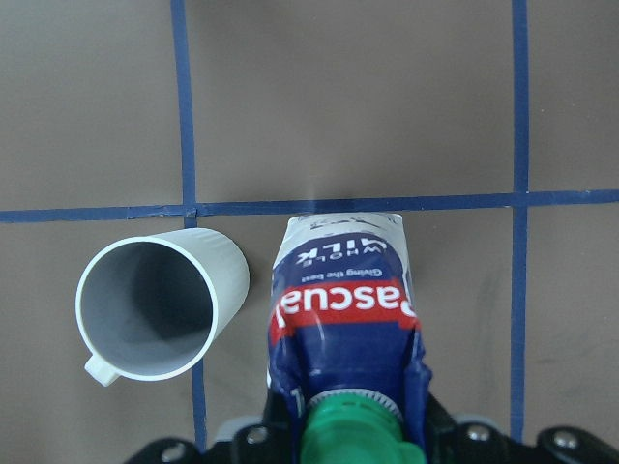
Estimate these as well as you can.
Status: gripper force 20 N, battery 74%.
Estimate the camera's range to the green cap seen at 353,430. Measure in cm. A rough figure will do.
12cm, roughly.
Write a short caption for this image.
A gripper holds a capped milk bottle beside a white cup lying on its side.
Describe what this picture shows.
Seen from above, a bottle with a blue, red and white label is at a dark gripper, next to a tipped-over white cup on a grey surface marked with blue lines.
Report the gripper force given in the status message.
20 N
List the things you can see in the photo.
A white cup, a milk bottle with a green cap, blue lines on a grey surface, and part of a dark gripper.
